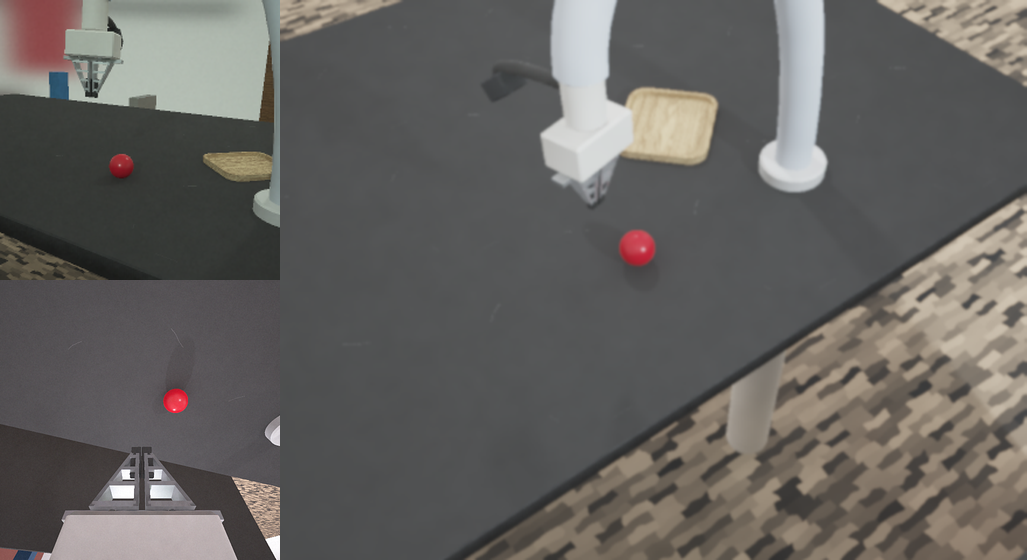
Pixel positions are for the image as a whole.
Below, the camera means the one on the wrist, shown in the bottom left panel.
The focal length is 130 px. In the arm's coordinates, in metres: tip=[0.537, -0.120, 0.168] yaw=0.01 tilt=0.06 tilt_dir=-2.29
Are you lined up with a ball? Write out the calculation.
Ball: pixel (175, 400)
Where the gripper would land: (143, 392)
Offset right in the picture ≈ 0.053 m
Offset up in the picture ≈ 0.003 m
Picture right, in the arm's axes = (cos(yaw), sin(yaw)) = (cos(0.01), sin(0.01)) = (1.000, 0.010)
Picture up, in the arm's axes = (-sin(yaw), cos(yaw)) = (-0.010, 1.000)
Move = offset right × picture right + offset up × picture up = 0.053 × (1.000, 0.010) + 0.003 × (-0.010, 1.000) = (0.053, 0.004) m
New position = tip + move = (0.537, -0.120) + (0.053, 0.004) = (0.590, -0.116) m
Distance to move = √(0.053² + 0.004²) = 0.053 m
Lined up (within 0.02 m)? 0.053 ≥ 0.02, so no
